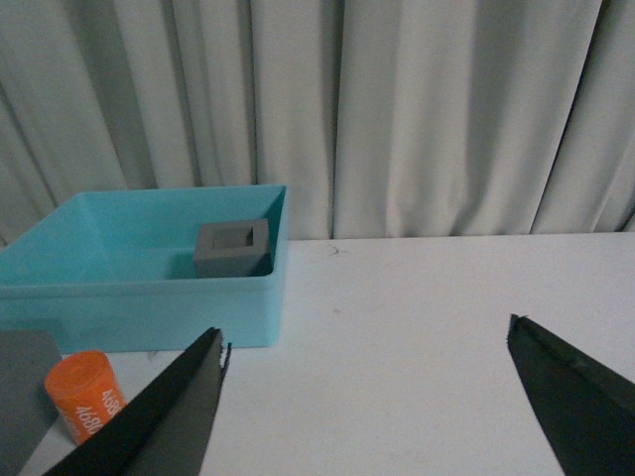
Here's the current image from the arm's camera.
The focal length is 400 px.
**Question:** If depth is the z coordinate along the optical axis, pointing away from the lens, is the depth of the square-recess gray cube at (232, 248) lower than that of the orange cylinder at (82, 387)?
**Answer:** no

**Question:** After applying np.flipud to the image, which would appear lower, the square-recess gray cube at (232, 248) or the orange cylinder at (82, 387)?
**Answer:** the square-recess gray cube

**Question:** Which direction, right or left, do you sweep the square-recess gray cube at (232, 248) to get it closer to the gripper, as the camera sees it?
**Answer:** right

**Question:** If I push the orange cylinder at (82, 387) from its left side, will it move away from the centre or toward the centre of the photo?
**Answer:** toward the centre

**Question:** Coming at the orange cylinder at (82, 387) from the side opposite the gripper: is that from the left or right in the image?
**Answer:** left

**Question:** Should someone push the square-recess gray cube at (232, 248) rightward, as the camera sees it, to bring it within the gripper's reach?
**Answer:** yes

